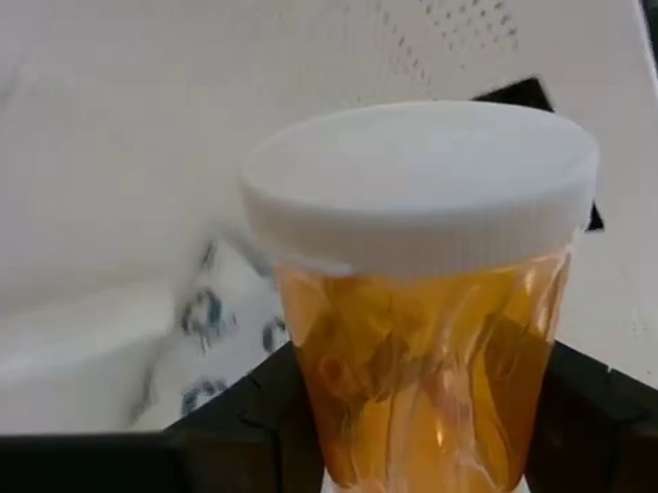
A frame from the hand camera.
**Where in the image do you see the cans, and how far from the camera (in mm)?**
not visible

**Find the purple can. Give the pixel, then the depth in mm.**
purple can not visible

